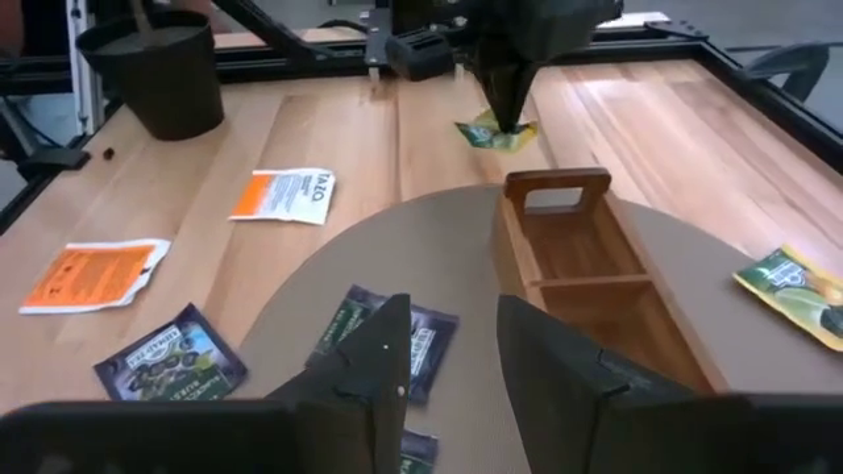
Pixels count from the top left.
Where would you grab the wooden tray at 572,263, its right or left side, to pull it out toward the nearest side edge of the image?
Right.
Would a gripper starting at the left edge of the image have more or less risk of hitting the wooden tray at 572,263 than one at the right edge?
Less.
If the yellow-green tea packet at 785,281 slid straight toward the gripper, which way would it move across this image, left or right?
Left.
